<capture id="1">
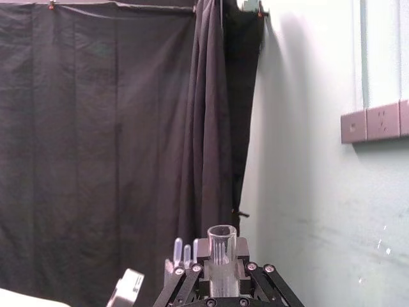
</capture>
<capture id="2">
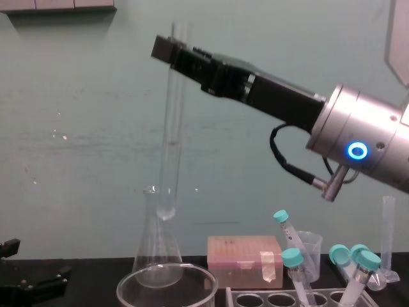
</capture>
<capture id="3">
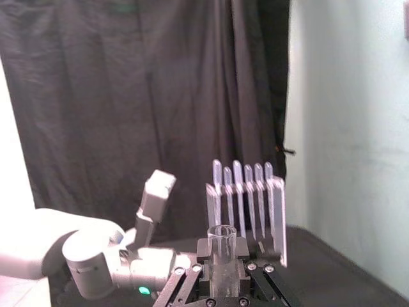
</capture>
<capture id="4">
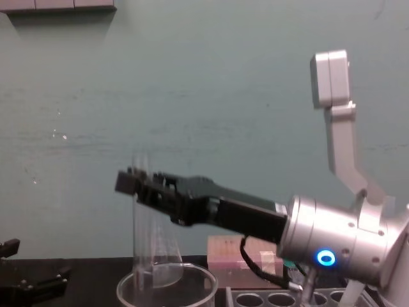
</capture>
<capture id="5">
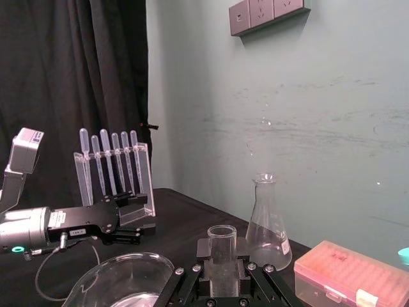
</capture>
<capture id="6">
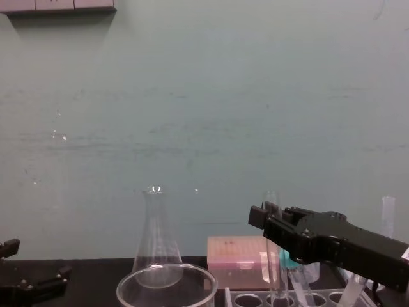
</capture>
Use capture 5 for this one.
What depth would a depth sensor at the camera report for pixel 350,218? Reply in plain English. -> Roughly 65.9 cm from the viewpoint.
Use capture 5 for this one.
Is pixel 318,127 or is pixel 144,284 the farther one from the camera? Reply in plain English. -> Pixel 318,127 sits farther back.
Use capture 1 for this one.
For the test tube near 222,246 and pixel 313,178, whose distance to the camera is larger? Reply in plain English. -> It would be pixel 313,178.
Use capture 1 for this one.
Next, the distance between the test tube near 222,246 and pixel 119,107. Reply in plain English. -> Around 117.3 cm.
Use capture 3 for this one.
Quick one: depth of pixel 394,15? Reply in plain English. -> It's 64.8 cm away.
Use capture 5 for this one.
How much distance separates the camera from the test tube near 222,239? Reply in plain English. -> About 14.9 cm from the camera.
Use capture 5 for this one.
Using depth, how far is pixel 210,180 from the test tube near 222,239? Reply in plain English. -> Close to 98.6 cm.
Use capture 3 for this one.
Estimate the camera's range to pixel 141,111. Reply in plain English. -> 100.7 cm, roughly.
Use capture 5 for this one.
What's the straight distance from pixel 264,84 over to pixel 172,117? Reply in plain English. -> 60.3 cm or so.
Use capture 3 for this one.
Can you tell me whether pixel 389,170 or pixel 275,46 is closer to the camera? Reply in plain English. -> The nearer one is pixel 389,170.
